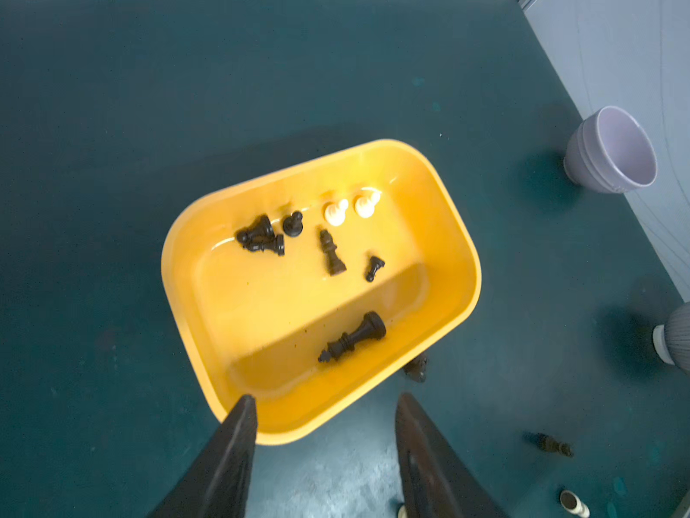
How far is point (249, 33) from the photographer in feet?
1.01

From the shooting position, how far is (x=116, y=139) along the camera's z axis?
23.6cm

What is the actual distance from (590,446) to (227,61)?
1.848ft

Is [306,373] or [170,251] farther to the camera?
[306,373]

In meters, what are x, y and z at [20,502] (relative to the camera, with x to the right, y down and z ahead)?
(-0.206, 0.145, 0.172)

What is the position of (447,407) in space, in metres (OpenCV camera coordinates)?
(0.100, 0.137, 0.297)

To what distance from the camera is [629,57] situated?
47.2 cm

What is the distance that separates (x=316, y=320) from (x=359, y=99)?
246 millimetres

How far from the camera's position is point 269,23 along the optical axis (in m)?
0.32

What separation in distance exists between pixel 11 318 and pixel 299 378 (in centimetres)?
21.0

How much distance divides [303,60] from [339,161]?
6.52 inches

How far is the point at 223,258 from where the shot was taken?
0.25 metres

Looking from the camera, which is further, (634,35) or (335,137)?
(634,35)

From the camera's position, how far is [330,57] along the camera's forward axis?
341 millimetres

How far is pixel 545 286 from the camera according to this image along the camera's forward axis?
0.38m

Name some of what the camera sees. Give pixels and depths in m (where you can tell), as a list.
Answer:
- yellow storage box (273,304): 0.253 m
- lilac bowl (609,150)

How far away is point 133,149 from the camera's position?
240 mm

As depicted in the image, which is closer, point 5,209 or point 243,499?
point 243,499
